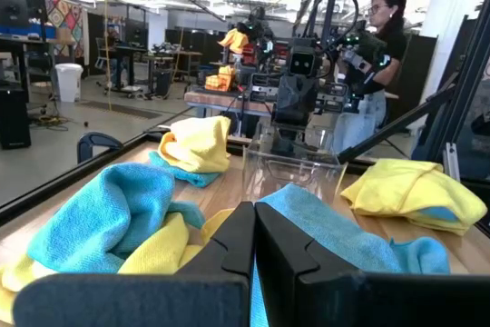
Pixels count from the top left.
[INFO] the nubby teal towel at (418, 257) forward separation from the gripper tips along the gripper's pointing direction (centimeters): 21.4
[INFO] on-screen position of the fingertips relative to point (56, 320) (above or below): above
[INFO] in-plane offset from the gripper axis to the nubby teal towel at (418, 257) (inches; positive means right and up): (9.1, -7.1)
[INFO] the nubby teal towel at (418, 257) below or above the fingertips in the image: below
